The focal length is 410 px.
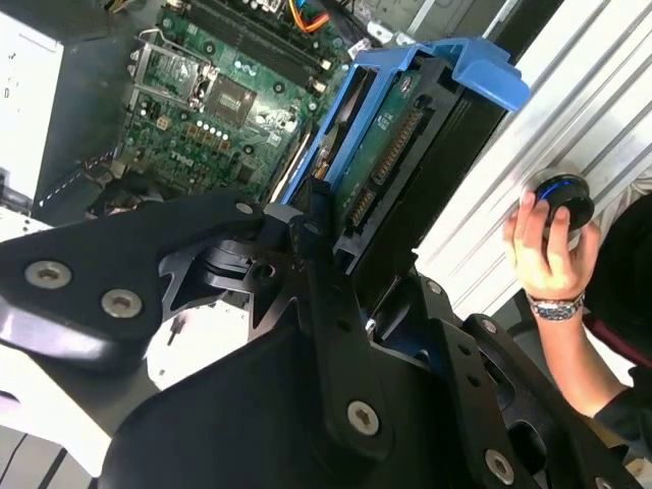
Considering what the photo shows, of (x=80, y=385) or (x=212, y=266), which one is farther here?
(x=212, y=266)

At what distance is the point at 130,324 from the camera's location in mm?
65

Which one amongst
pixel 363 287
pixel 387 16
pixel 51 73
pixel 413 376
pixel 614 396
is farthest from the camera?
pixel 614 396

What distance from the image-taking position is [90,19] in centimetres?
32.1

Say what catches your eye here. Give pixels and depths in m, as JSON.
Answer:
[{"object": "disk", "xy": [380, 163], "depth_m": 0.117}]

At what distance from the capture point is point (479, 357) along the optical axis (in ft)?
0.305

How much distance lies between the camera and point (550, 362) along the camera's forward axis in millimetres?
614

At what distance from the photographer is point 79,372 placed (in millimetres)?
64

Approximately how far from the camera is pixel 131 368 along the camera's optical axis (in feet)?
0.221

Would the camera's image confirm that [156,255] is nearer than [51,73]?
Yes

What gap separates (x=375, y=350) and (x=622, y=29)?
468mm

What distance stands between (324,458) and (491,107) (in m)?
0.092

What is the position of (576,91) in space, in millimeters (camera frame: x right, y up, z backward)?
(264, 159, -419)

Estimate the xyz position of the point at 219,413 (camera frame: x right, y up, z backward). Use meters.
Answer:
(-0.016, -0.026, -0.062)

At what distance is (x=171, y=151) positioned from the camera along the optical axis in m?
0.443

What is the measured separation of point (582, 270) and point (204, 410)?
521 mm

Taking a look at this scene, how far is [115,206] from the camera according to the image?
1.188 ft

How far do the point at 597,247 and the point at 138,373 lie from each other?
0.526 m
